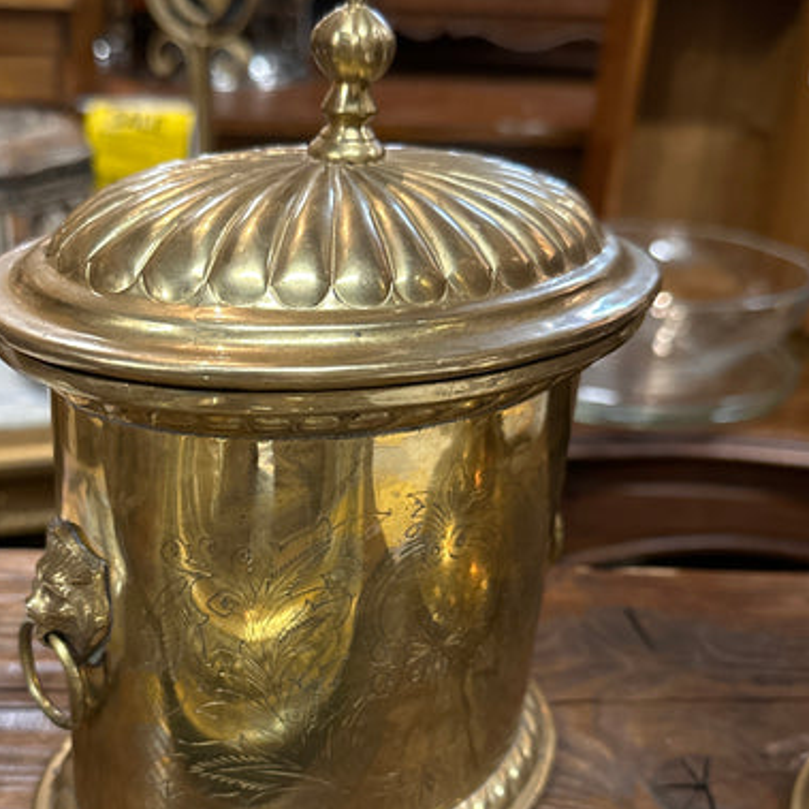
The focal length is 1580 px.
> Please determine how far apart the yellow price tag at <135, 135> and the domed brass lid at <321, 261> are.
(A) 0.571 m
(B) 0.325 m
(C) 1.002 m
A
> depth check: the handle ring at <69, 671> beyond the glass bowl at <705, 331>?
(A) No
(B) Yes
A
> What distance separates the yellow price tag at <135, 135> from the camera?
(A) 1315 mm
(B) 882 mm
B
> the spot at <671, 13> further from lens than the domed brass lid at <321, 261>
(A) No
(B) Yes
B
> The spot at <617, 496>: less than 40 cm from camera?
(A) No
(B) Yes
A
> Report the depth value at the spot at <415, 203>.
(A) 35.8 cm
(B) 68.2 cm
A
